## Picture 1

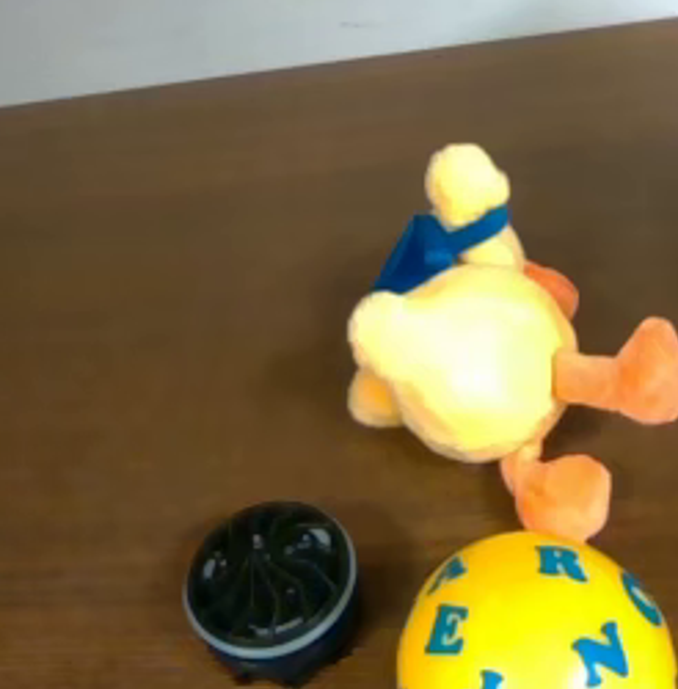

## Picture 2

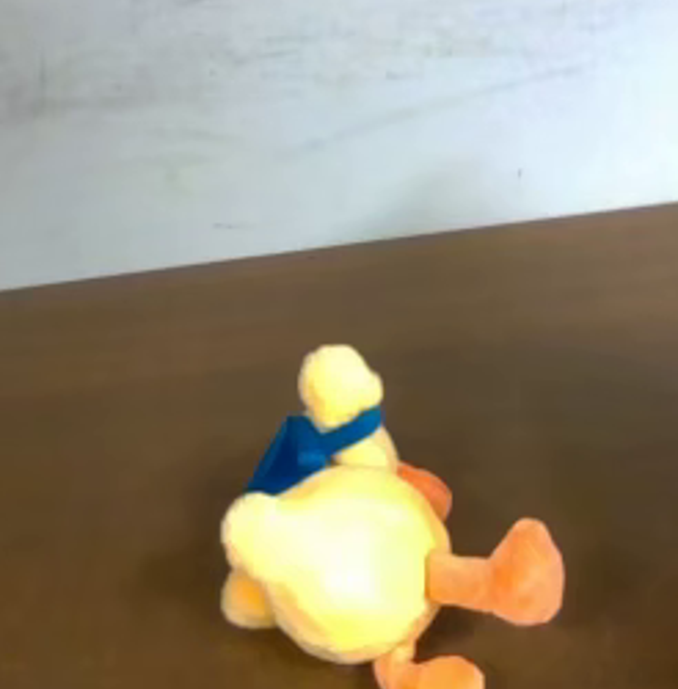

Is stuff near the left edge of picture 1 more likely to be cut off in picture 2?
yes
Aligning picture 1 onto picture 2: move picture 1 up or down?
down
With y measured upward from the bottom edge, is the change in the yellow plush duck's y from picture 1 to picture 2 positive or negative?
negative
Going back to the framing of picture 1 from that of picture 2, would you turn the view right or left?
left
